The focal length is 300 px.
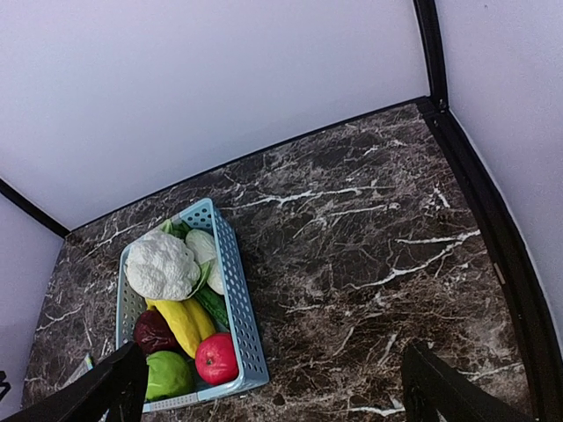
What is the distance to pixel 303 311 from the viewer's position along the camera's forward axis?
15.09 inches

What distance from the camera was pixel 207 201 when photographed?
0.465 metres

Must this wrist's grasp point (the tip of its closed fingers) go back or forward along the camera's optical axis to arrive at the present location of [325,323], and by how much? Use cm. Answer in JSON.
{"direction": "forward", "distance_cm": 26.7}

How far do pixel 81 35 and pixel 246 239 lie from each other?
498 mm

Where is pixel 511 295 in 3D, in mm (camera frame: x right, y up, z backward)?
(280, -99, -268)

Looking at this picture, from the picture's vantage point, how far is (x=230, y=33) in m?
0.448

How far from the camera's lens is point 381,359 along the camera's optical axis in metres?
0.304

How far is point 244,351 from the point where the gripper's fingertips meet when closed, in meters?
0.255

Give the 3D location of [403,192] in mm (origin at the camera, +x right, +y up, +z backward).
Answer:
(191, 27, -415)

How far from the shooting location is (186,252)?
1.369ft

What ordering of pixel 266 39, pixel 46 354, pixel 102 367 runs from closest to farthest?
pixel 102 367 → pixel 266 39 → pixel 46 354

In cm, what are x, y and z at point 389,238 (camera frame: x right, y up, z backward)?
(15.7, -3.7, -38.7)

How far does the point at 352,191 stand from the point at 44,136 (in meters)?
0.735

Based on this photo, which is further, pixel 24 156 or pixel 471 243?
pixel 24 156

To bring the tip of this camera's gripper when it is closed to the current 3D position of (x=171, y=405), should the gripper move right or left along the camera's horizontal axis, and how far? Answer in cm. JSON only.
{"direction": "left", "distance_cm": 12.0}

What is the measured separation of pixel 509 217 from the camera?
317 millimetres

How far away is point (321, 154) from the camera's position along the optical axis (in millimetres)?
536

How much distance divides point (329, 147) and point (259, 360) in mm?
381

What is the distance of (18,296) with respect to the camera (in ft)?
2.216

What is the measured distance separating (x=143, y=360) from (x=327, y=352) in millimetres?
294

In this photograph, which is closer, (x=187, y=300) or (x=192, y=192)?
(x=187, y=300)

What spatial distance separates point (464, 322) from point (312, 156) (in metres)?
0.376

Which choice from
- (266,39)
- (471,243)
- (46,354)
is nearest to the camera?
(471,243)

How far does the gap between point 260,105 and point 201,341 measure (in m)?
0.432

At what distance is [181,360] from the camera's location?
1.202 ft

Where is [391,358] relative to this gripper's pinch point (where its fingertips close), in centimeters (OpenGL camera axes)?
(13.4, -11.6, -20.6)
